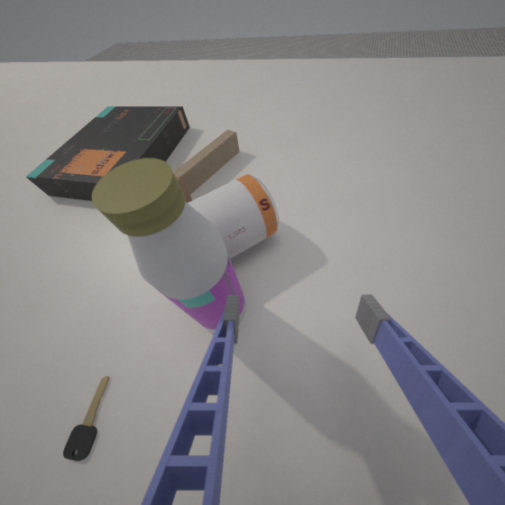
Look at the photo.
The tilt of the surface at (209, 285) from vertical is 0°.
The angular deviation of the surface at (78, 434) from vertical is 90°.
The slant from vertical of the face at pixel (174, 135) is 0°.
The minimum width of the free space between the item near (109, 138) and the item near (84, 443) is 204 mm.
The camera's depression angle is 57°.
